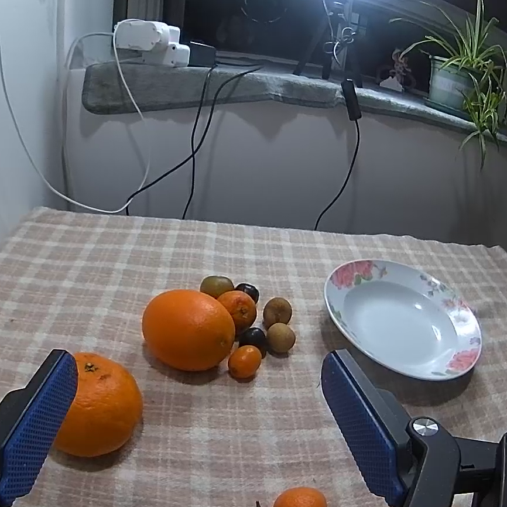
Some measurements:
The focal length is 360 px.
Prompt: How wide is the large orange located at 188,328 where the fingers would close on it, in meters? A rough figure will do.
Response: 0.07

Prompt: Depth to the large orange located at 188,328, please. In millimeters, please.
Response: 256

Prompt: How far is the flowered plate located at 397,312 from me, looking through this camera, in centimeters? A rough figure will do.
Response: 34

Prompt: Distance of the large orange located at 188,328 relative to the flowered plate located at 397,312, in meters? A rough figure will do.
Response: 0.23

